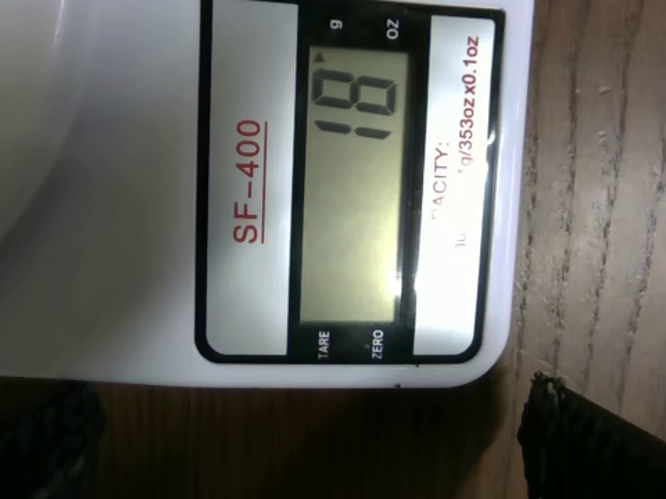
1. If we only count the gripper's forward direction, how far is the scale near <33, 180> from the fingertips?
About 0.5 cm
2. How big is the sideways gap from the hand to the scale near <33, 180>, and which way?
Left: 4.8 cm
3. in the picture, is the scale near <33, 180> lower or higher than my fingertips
Higher
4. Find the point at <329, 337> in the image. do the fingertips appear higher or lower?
Lower
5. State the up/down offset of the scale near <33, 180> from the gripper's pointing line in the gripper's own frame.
Up: 4.9 cm
